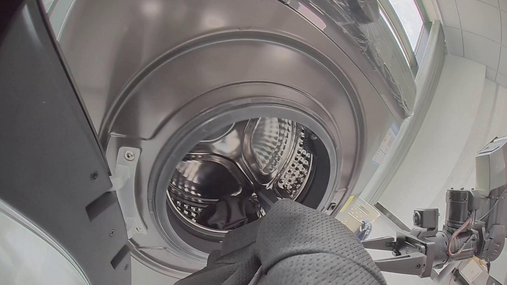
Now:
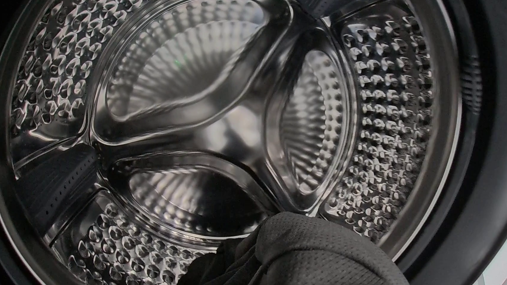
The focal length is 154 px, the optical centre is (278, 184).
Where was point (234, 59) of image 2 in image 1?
hidden
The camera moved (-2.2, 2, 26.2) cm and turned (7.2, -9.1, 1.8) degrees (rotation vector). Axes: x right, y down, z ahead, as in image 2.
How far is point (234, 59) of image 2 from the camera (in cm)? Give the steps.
Same point in image 1: hidden, so can't triangulate
Depth ≈ 16.5 cm
